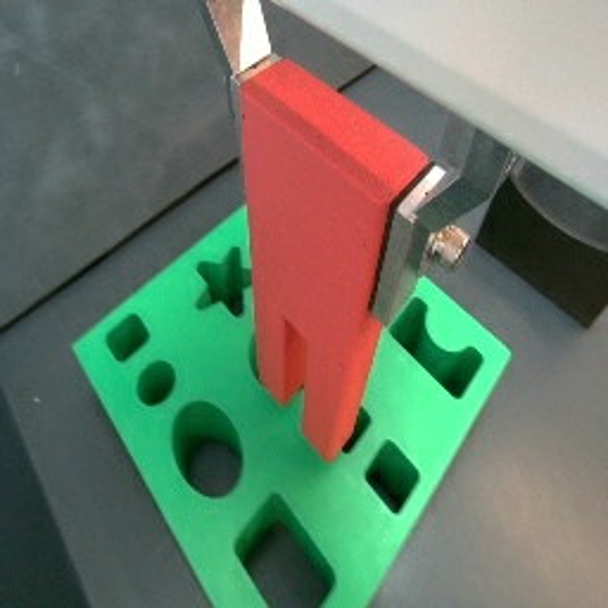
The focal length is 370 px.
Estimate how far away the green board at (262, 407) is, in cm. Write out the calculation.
True size ≈ 24.5 cm
Endpoints: (109, 316), (425, 504)
Size in the image = √((425 − 109)² + (504 − 316)²) = 368 px
Depth = focal length × true size ÷ size in the image = 370 × 24.5 ÷ 368 = 24.6 cm
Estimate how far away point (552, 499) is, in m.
0.274
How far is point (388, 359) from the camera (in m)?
0.270
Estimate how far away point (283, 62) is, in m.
0.135
